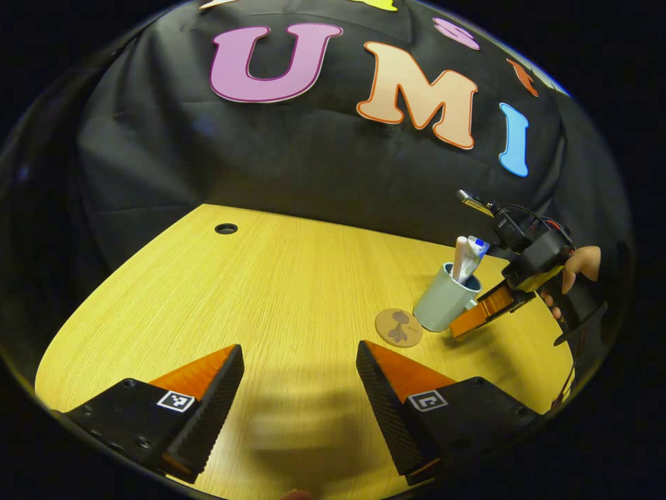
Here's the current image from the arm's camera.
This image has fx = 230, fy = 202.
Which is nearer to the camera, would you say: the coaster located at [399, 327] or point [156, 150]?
coaster located at [399, 327]
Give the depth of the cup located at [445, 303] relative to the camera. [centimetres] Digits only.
30.4
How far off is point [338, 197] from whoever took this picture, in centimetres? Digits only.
56.0
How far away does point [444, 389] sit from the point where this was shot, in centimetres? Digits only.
7.5
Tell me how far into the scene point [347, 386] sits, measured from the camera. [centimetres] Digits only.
21.2
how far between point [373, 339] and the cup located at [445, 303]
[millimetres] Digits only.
127
